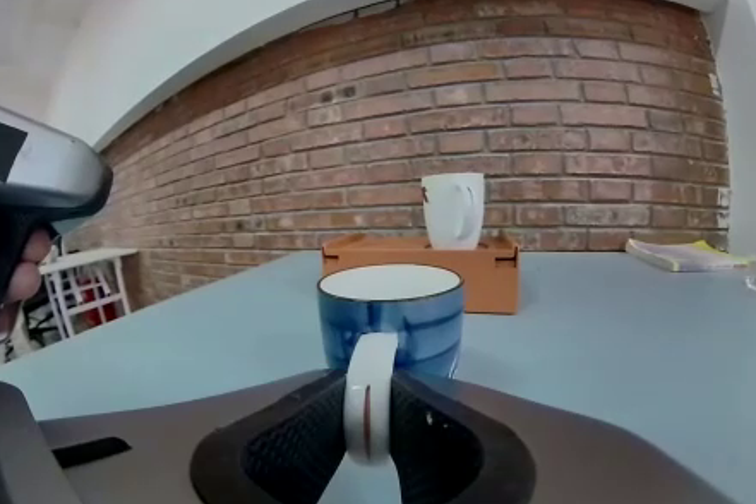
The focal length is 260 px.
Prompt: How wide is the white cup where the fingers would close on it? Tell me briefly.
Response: It's about 6.8 centimeters across.

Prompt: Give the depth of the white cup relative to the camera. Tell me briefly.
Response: Its depth is about 27.3 centimeters.

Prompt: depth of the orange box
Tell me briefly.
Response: 28.4 centimeters from the camera.

